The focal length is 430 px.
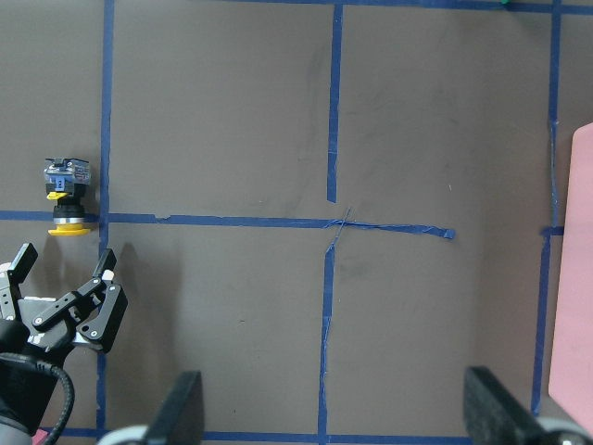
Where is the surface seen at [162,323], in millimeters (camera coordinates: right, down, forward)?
(-145, 106, 461)

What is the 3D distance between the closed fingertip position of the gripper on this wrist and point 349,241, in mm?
305

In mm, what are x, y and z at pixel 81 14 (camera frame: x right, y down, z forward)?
(-228, -221, 451)

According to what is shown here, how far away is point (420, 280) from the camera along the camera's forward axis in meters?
0.462

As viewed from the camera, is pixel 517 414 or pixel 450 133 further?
pixel 450 133

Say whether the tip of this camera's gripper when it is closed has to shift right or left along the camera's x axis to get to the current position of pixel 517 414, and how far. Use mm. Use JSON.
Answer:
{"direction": "right", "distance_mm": 46}

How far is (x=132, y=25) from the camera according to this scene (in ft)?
1.480

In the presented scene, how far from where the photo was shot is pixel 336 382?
0.464m

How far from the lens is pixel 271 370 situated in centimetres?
46.3

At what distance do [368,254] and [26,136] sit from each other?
38.4 cm

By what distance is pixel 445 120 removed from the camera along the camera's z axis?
0.457 metres

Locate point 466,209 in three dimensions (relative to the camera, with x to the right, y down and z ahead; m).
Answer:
(0.180, -0.015, 0.460)

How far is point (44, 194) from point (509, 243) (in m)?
0.500

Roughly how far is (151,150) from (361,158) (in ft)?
0.732

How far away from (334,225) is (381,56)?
186 mm

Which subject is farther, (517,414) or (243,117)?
(243,117)

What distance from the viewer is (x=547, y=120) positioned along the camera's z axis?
1.502 feet

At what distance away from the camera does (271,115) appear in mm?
455

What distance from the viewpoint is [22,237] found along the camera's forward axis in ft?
1.505

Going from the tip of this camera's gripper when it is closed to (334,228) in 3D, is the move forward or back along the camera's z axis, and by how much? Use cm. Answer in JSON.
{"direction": "forward", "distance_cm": 29.9}

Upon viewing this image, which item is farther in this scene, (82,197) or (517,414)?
(82,197)

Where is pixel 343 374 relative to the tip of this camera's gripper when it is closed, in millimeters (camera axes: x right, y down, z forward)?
(37, 104, 303)

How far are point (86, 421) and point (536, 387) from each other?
19.23 inches

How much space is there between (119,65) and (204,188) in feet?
0.516

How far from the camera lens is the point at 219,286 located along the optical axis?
0.460 m
